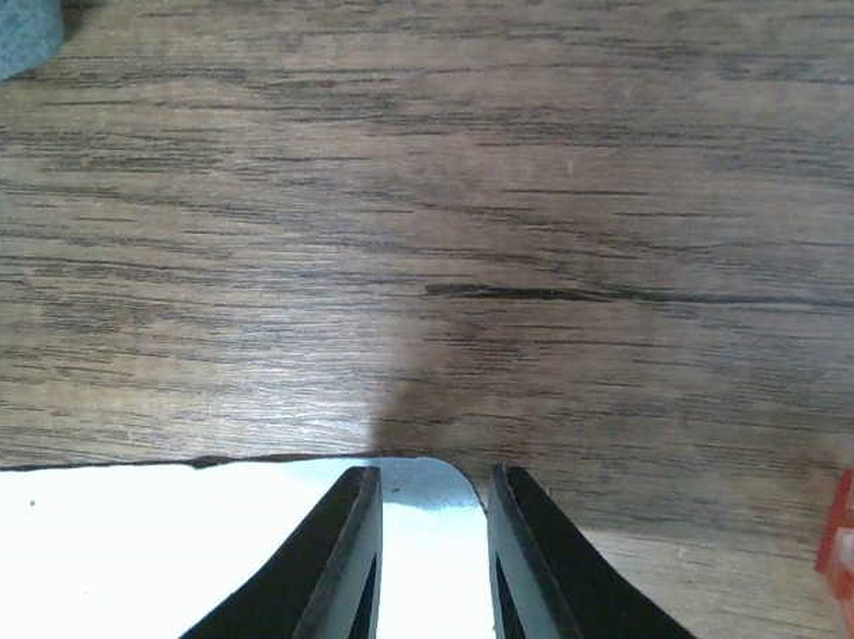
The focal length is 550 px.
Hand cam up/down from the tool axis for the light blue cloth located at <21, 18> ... up
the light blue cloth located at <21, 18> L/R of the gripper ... left
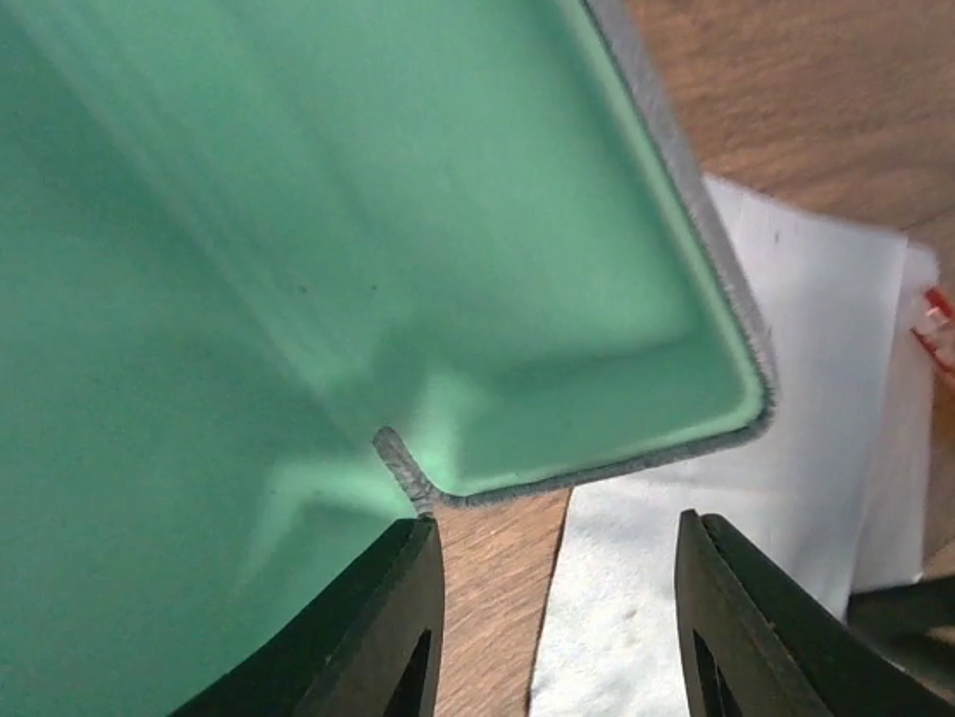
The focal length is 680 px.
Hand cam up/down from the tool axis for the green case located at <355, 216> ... up
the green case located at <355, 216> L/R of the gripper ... left
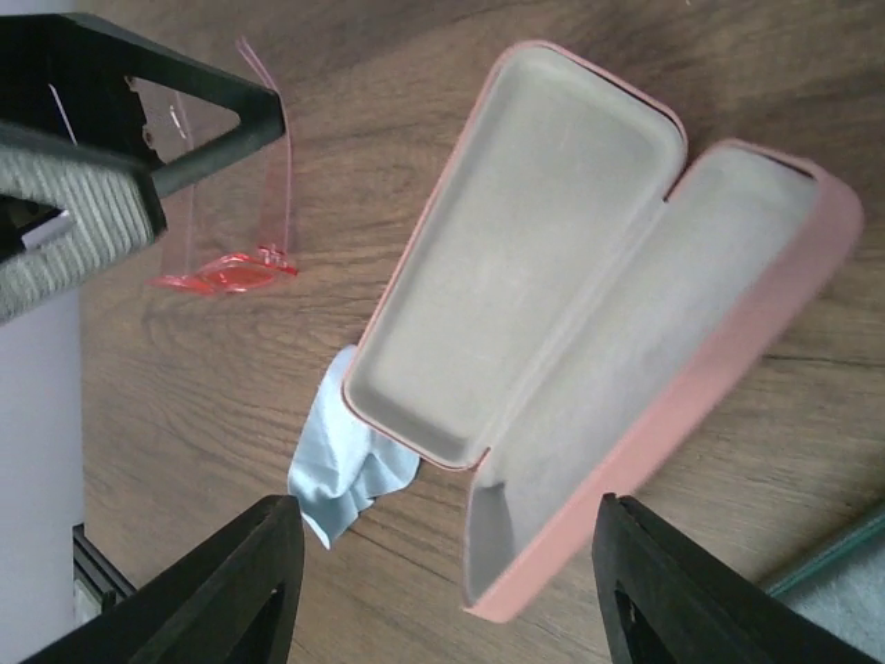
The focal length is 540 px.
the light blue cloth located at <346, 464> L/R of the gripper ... left
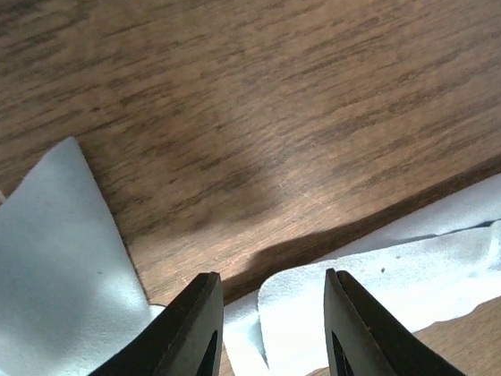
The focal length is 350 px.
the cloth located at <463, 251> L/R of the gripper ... right
